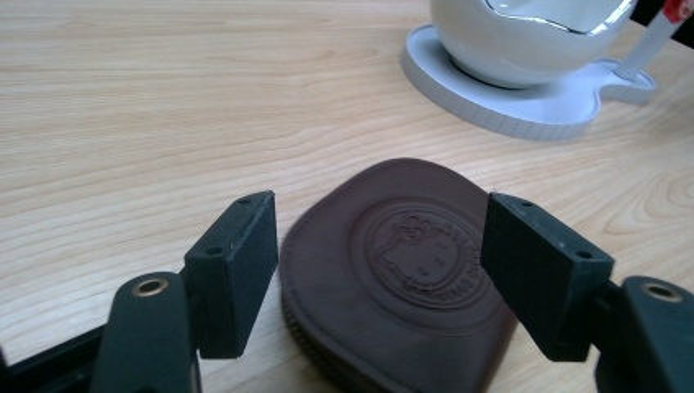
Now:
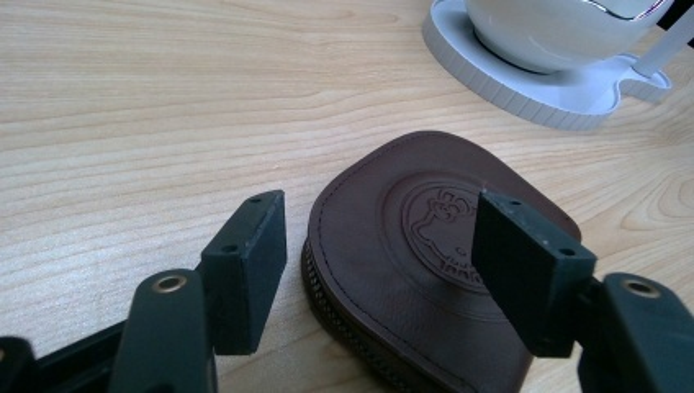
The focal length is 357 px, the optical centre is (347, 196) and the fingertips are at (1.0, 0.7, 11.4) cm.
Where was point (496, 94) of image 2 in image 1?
[473, 113]
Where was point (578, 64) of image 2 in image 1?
[554, 77]
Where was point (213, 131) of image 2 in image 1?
[201, 177]
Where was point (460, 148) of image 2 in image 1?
[428, 172]
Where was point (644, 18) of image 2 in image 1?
[605, 30]
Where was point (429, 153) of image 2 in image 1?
[397, 179]
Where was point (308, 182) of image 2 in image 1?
[288, 217]
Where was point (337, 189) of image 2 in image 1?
[307, 222]
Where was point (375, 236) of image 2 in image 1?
[341, 263]
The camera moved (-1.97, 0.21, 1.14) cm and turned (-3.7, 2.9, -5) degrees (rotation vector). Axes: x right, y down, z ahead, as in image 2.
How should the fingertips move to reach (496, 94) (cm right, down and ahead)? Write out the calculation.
In image 1: (473, 113)
Lens distortion: small
Without the rotation = (473, 113) rotated by (3.7, -2.9, 5) degrees = (463, 101)
Disparity in x = 463 - 496 = -33 px
Pixels from centre = 463 - 347 = 116 px
Depth = (focal length * move right - pixels from centre * move ahead) / disparity = (357 * (-1.97) - 116 * 1.14) / (-33) = (-703.29 - 132.24) / (-33) = -835.53 / (-33) = 25.3 cm
Right of the camera ~ 10.7 cm
Down from the camera ~ -7.3 cm
Offset = (right, down, depth) - fingertips = (10.7, -7.3, 25.3) - (1.0, 0.7, 11.4) = (9.7, -8.0, 13.9) cm
Between the fingers? no
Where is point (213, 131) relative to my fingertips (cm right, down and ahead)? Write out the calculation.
In image 1: (201, 177)
Lens distortion: small
Without the rotation = (201, 177) rotated by (3.7, -2.9, 5) degrees = (182, 139)
Disparity in x = 182 - 213 = -31 px
Pixels from centre = 182 - 347 = -165 px
Depth = (focal length * move right - pixels from centre * move ahead) / disparity = (357 * (-1.97) - (-165) * 1.14) / (-31) = (-703.29 - (-188.1)) / (-31) = -515.19 / (-31) = 16.6 cm
Right of the camera = (x - centre x) * depth / focal length = (213 - 347) * 16.6 / 357 = -6.2 cm
Down from the camera = (y - centre y) * depth / focal length = (131 - 196) * 16.6 / 357 = -3.0 cm
Offset = (right, down, depth) - fingertips = (-6.2, -3.0, 16.6) - (1.0, 0.7, 11.4) = (-7.2, -3.7, 5.2) cm
Between the fingers? no
